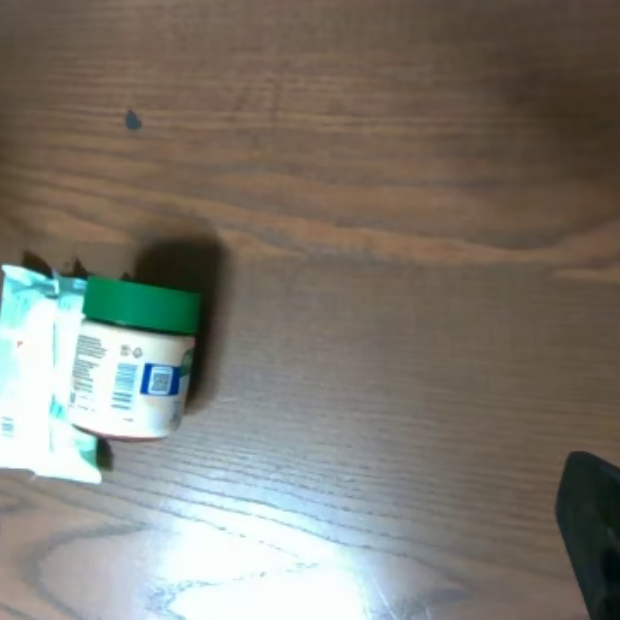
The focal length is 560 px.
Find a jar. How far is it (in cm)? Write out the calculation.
Position in the image: (136, 338)
Endpoints: (121, 437), (145, 284)
Size in the image = √((145 − 121)² + (437 − 284)²) = 155 px
Physical size ≈ 8.2 cm
Distance from the camera = focal length × physical size ÷ size in the image = 560 × 8.2 ÷ 155 = 29.6 cm
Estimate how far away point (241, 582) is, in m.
0.338
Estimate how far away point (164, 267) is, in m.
0.360
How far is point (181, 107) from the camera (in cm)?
36.2
